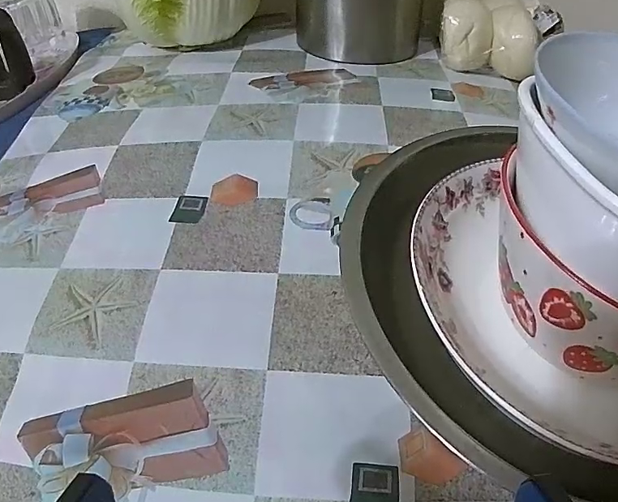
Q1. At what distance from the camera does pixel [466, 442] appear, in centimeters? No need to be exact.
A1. I'd estimate 14 cm.

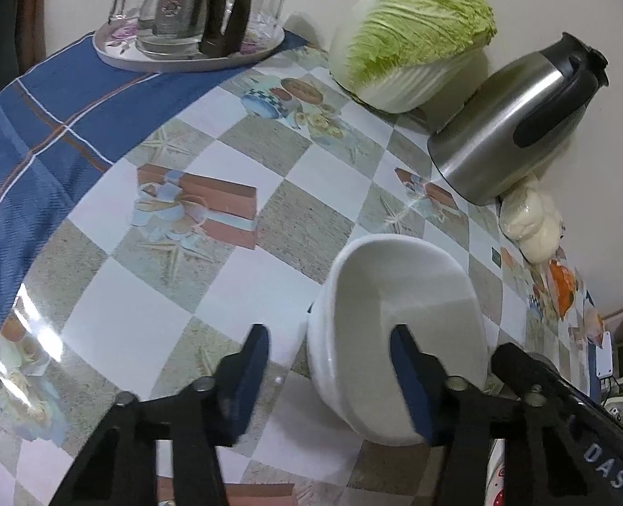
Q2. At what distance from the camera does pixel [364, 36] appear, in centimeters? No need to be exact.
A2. I'd estimate 22 cm.

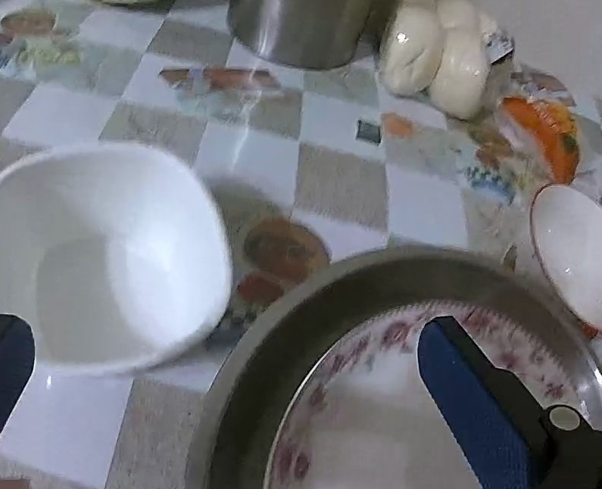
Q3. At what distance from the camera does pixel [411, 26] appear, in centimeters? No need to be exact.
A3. I'd estimate 34 cm.

